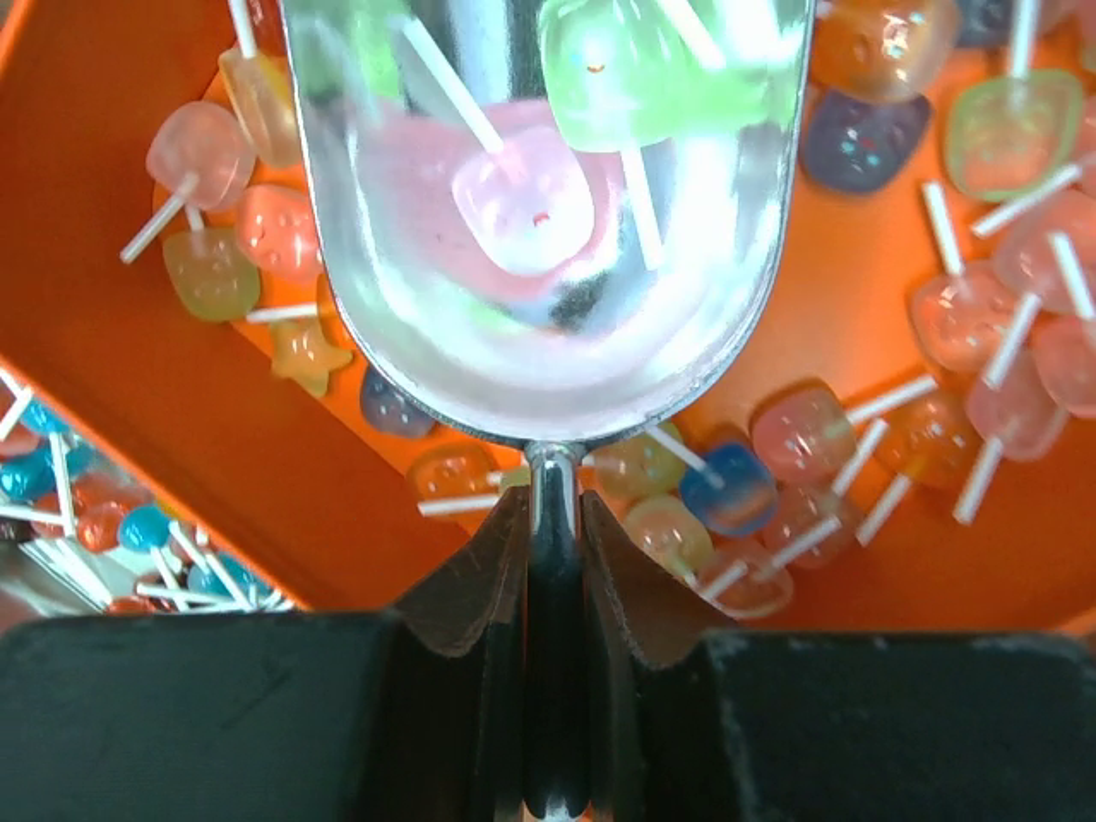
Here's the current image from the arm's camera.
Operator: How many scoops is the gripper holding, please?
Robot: Just one scoop.
Operator: What's the as-the-crow-flies distance from the metal scoop at (548, 257) to the pink candy at (512, 197) (cm)?
Robot: 0.9
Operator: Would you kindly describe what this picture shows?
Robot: A dark gripper holds a shiny metal scoop with a few candies on short white sticks in it, above a bin of similar colourful candies.
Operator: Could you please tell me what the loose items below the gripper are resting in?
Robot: They are resting in an orange container with raised sides.
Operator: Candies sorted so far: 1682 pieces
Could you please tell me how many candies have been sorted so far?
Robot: So far, 1682 pieces have been sorted.
Operator: I'm curious how wide the pink candy at (512, 197) is. Measure in cm.
Robot: 1.7
